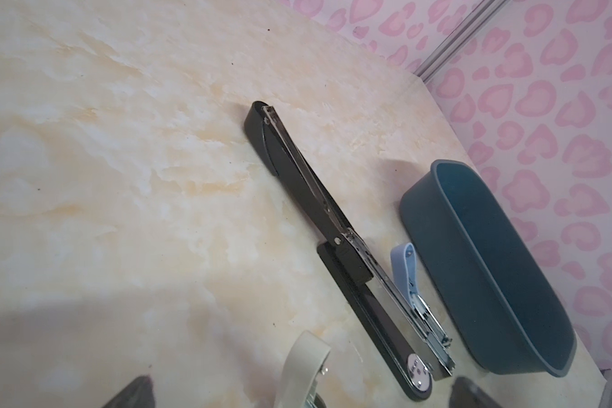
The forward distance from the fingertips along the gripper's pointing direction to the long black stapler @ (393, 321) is 13.3 cm.
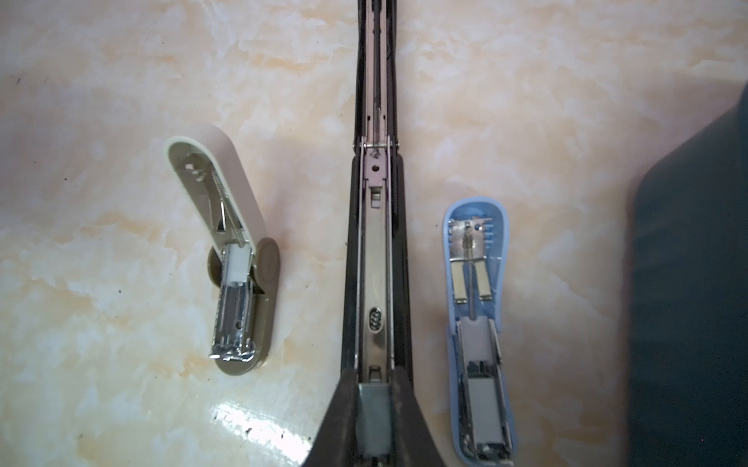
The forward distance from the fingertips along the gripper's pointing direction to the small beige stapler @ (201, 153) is 4.3 cm.
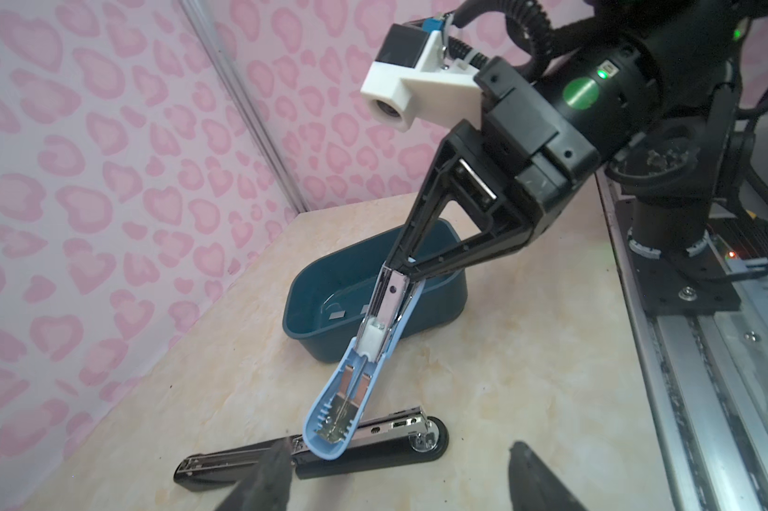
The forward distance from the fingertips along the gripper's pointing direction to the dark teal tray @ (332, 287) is 38.7 cm.
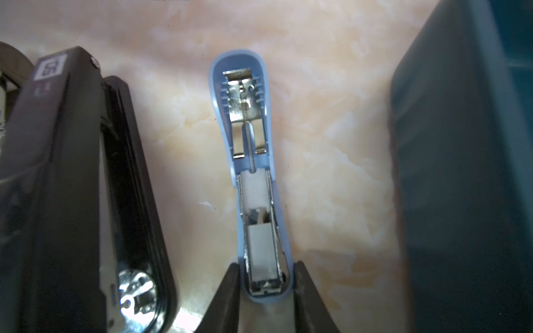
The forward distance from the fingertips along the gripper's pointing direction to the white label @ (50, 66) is 4.5 cm.
